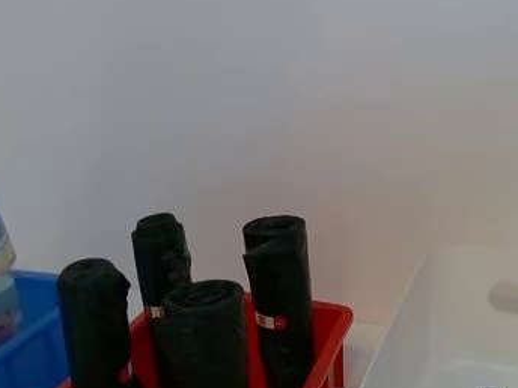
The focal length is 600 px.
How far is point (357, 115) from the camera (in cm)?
54.2
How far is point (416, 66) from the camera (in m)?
0.511
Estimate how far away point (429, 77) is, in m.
0.511
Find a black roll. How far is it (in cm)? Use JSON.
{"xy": [276, 241], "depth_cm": 42.5}
